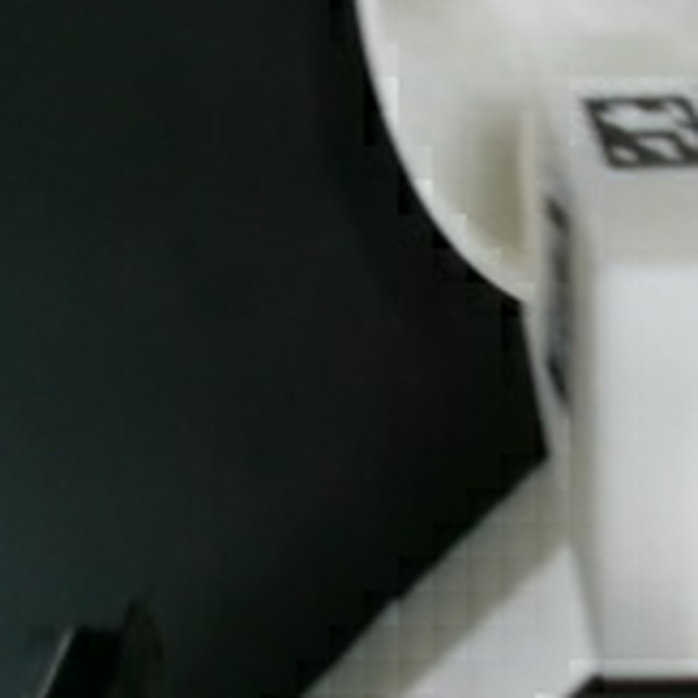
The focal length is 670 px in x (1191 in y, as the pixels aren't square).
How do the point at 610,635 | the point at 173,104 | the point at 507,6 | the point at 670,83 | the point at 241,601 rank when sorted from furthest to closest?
the point at 241,601
the point at 173,104
the point at 507,6
the point at 670,83
the point at 610,635

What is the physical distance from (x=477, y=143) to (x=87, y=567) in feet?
0.446

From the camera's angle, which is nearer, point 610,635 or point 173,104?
point 610,635

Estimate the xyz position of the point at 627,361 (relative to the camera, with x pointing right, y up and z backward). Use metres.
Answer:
(0.040, -0.001, -0.095)

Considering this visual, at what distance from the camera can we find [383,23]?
158mm

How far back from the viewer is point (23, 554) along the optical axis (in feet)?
0.702

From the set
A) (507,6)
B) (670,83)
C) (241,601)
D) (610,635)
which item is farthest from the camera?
(241,601)

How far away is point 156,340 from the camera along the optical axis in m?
0.199

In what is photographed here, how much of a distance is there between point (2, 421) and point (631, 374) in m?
0.181

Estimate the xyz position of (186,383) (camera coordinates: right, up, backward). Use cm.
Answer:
(-4.7, -0.5, -20.0)

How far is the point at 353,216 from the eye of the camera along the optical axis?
0.187 meters

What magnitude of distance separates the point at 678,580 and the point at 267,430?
0.124 m

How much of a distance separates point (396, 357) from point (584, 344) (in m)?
0.091

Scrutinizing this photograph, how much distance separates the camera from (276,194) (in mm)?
188

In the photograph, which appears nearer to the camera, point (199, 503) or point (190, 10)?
point (190, 10)

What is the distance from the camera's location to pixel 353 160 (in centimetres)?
18.4

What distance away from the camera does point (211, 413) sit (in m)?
0.200

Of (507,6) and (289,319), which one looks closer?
(507,6)

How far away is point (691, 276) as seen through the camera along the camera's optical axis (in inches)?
3.65

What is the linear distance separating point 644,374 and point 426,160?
7.5 cm

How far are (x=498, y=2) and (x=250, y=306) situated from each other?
0.083 metres

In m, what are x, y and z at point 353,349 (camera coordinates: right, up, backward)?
(0.001, 0.000, -0.193)

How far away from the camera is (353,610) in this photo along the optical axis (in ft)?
0.674
